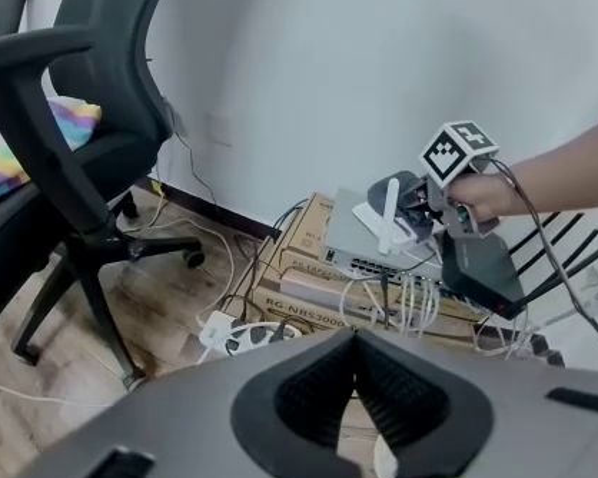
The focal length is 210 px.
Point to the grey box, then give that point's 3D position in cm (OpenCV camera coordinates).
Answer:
[349, 236], at (9.0, -0.3, 38.1)

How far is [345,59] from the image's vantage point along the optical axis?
360mm

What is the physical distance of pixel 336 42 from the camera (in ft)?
1.121

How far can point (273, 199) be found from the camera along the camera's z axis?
0.684m

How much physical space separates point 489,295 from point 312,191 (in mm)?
501

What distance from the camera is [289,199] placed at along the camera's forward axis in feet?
2.168

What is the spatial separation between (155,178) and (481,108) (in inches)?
43.74

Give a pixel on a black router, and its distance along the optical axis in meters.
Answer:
(481, 271), 0.287 meters

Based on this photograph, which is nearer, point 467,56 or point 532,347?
point 467,56

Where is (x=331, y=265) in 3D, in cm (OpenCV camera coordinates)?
(5.6, 4.8, 38.4)

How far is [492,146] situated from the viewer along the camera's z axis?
0.199 meters

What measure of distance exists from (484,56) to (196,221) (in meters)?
1.005

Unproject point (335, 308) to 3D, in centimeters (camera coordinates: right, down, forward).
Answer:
(7.3, 14.7, 44.3)

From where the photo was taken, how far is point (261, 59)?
1.378 ft

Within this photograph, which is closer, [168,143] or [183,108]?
[183,108]

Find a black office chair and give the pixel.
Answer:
[50,142]

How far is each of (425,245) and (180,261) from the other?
0.735 m

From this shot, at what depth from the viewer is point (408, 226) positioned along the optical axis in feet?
1.204

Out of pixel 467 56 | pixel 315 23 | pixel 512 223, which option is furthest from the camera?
pixel 512 223

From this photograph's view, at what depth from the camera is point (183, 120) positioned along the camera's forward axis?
606mm
